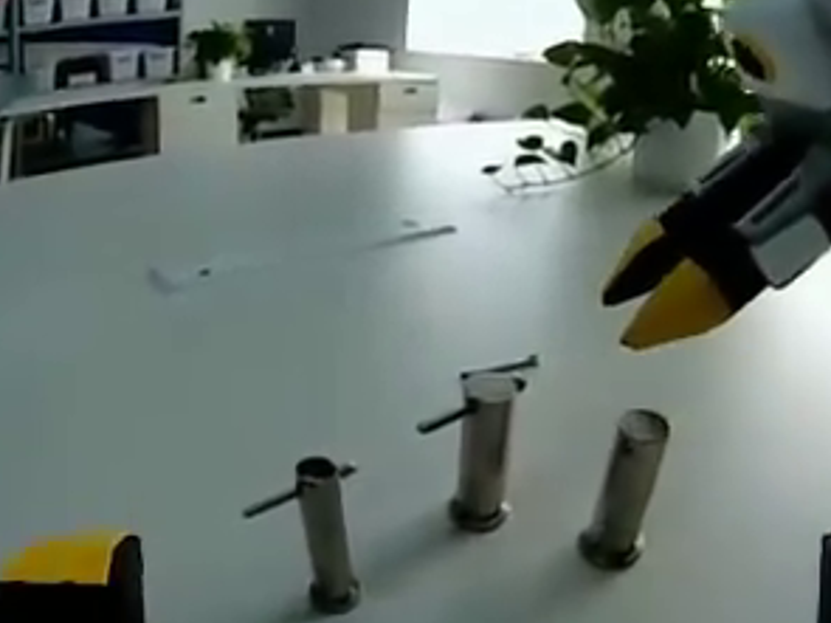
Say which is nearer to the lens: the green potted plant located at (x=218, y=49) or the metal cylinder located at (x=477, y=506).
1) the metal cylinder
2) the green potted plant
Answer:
1)
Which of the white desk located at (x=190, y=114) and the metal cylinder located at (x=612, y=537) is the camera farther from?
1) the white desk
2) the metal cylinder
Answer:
1)
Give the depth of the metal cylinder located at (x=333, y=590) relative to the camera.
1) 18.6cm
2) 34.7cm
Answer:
1)
